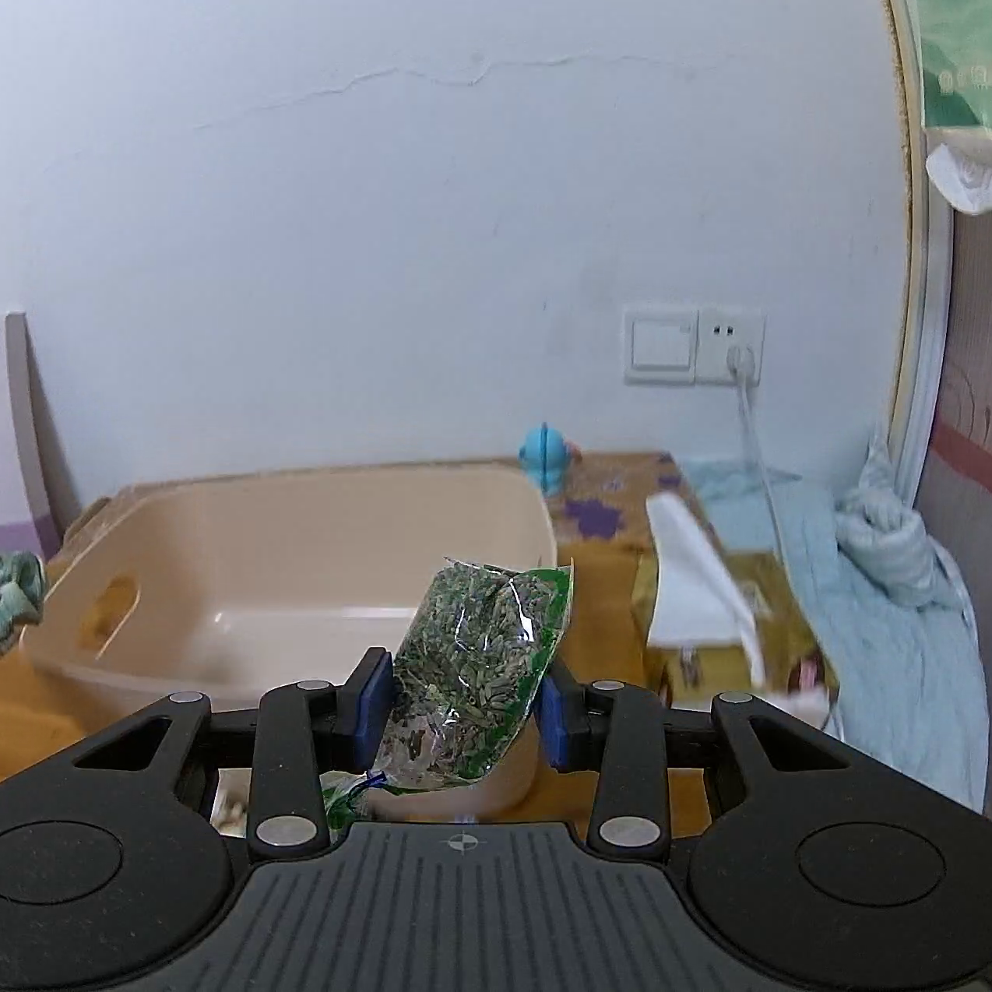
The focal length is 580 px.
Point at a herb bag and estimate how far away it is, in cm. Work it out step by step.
Position in the image: (482, 638)
Opposite edges: (415, 790), (511, 571)
Size in pixels = sqrt((511 - 415)**2 + (790 - 571)**2) = 239 px
Actual size ~ 5.4 cm
Distance from the camera = focal length * actual size / size in pixels = 580 * 5.4 / 239 = 13.1 cm
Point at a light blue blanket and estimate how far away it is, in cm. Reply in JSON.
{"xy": [910, 670], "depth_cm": 40.7}
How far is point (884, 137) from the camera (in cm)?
44.4
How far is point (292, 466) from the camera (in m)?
0.71
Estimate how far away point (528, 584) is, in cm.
13.0
